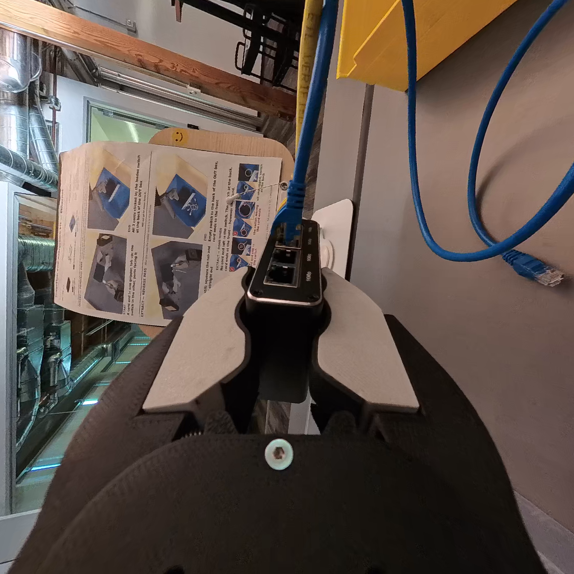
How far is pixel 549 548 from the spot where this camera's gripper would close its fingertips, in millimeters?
278

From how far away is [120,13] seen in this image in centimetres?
359.8

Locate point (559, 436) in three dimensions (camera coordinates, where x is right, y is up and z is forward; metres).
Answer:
(0.200, -0.110, 0.177)

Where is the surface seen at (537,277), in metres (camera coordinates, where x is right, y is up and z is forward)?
(0.194, 0.008, 0.186)

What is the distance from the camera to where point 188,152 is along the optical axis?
1.222 feet

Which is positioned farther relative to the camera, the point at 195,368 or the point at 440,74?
the point at 440,74

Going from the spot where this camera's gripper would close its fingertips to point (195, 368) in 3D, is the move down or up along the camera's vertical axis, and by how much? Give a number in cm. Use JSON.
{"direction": "down", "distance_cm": 3.4}

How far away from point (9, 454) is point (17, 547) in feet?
2.616

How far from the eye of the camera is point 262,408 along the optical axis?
3.246 metres

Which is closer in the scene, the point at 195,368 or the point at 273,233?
the point at 195,368

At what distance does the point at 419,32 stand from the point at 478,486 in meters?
0.376

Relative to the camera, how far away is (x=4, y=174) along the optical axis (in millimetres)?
2333

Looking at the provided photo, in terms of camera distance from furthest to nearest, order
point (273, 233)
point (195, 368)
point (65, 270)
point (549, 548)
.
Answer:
point (65, 270)
point (549, 548)
point (273, 233)
point (195, 368)

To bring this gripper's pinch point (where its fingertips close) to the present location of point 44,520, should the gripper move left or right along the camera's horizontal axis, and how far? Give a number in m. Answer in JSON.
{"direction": "left", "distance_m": 0.044}

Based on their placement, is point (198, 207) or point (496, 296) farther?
point (198, 207)

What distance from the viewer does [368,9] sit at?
298mm

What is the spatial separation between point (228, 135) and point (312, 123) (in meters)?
0.345

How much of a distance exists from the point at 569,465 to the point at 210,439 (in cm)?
26.5

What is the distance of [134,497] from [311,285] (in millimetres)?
72

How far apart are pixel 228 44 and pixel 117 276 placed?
5.482 meters

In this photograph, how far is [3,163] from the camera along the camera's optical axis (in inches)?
81.06

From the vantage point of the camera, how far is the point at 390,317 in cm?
9.2

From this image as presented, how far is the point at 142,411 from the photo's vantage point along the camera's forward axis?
2.43 inches

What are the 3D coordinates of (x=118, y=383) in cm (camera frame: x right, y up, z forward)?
(-4.8, -2.7, 6.8)

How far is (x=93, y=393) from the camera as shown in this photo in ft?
15.672

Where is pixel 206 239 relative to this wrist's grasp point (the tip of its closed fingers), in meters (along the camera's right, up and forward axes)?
(-0.128, 0.066, 0.240)

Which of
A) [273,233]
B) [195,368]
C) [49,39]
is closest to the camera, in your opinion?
[195,368]
